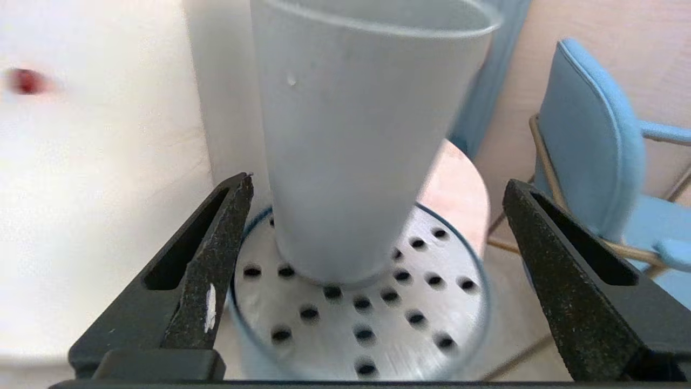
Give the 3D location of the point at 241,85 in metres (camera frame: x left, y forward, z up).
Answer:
(0.042, 0.140, 0.046)

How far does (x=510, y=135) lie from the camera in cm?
110.4

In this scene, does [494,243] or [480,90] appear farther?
[494,243]

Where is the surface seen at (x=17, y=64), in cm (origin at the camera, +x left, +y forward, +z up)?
(8.5, 9.0, 3.5)

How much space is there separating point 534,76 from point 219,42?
1083 mm

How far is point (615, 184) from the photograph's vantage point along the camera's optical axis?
1.669ft

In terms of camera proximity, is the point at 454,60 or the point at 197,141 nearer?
the point at 454,60

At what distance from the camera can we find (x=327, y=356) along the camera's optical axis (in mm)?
142

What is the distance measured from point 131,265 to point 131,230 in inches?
0.70

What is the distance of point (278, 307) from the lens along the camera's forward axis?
0.519ft

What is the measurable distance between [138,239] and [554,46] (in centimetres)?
110.6

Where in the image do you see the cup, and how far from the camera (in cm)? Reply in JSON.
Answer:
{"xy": [356, 135], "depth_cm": 10.8}

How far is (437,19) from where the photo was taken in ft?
0.443

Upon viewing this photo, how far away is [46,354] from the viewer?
164mm

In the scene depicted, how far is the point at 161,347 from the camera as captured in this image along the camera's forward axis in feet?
0.217

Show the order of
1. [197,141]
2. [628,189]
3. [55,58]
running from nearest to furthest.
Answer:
[55,58] < [197,141] < [628,189]

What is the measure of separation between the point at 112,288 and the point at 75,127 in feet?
0.241

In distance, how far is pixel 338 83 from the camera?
0.096m

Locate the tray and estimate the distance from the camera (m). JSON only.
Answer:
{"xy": [378, 335], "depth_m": 0.151}
